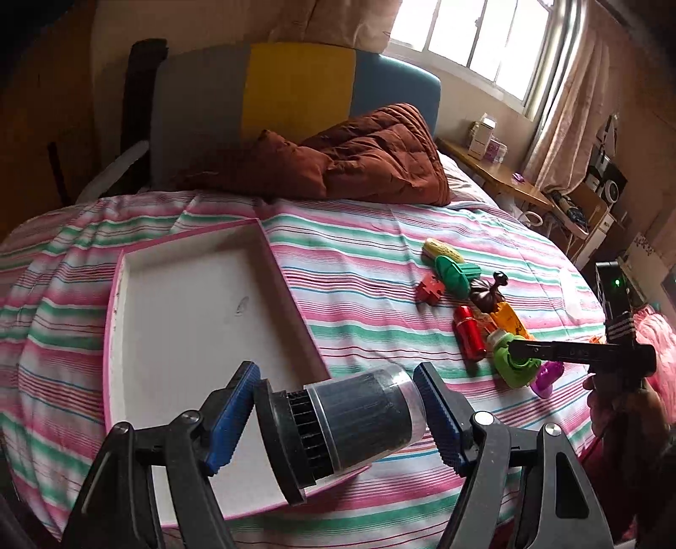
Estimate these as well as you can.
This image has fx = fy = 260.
- How far from the camera would you say the point at (492, 234) is?
- 49.5 cm
- the depth at the point at (132, 378)?
- 17.9 cm
- Please report the distance between the lens and the point at (428, 285).
- 31.6 cm
- Looking at this photo, what's the depth of the point at (429, 466)?
- 18.0 cm
